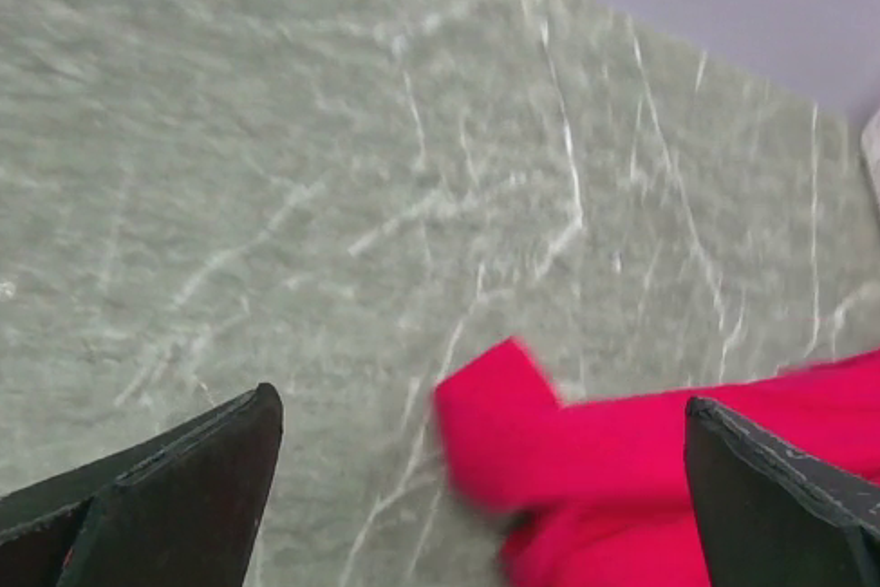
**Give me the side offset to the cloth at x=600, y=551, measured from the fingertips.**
54mm to the right

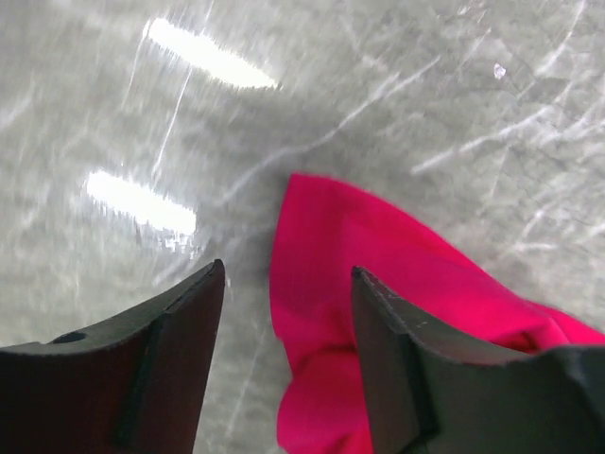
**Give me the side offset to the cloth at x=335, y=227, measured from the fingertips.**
23mm to the right

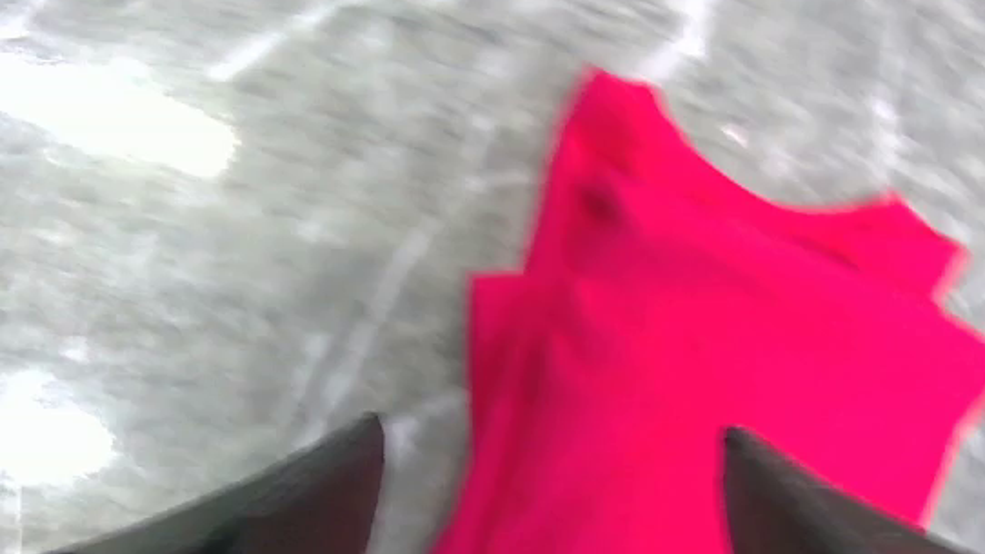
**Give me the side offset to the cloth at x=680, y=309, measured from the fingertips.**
46mm to the right

